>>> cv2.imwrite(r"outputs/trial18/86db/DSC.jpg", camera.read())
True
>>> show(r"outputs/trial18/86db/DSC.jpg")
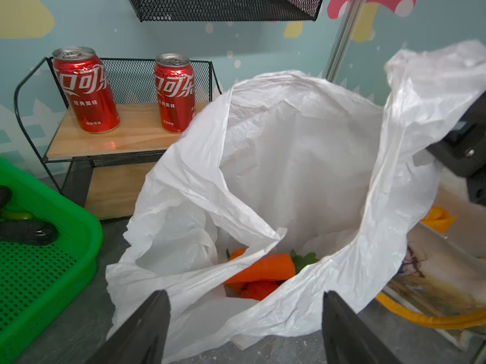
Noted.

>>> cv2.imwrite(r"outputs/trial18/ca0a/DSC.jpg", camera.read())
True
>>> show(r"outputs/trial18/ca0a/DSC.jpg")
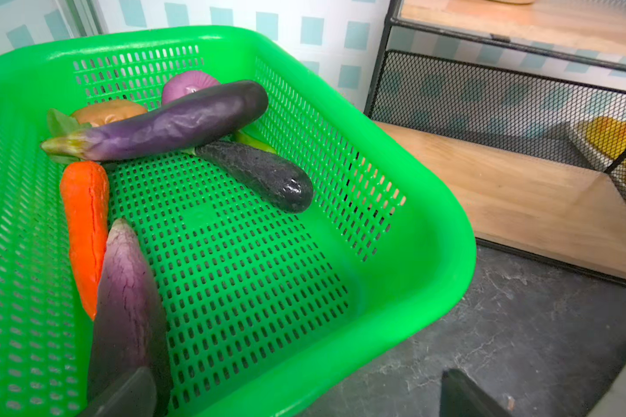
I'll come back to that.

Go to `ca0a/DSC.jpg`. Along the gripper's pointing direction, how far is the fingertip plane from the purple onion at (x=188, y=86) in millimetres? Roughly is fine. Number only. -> 278
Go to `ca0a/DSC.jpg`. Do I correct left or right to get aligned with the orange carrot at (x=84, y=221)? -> left
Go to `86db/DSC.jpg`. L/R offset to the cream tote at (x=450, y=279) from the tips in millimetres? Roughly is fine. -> right 303
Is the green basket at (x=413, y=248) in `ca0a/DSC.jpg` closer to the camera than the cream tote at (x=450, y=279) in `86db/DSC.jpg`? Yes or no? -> Yes.
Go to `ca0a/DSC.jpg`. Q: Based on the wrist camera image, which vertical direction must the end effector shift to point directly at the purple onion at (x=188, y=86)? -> up
